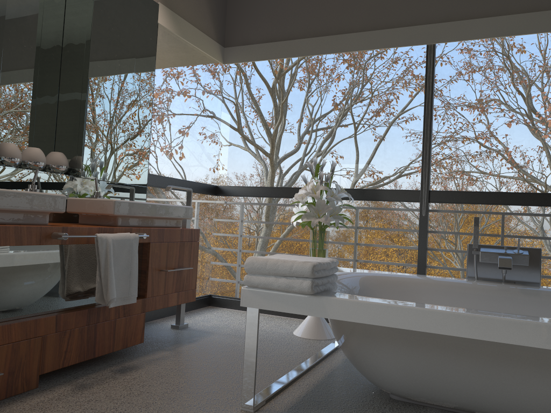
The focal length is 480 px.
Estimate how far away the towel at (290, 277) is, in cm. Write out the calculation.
Edges: (244, 270), (337, 277)
True span ≈ 40.0 cm
Span in pixels = √((337 - 244)² + (277 - 270)²) = 93 px
Depth = focal length · true span / span in pixels = 480 · 40.0 / 93 = 206.5 cm
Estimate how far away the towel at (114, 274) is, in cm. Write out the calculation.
Edges: (116, 233), (116, 306)
True span ≈ 36.8 cm
Span in pixels = 306 - 233 = 73 px
Depth = focal length · true span / span in pixels = 480 · 36.8 / 73 = 242.0 cm
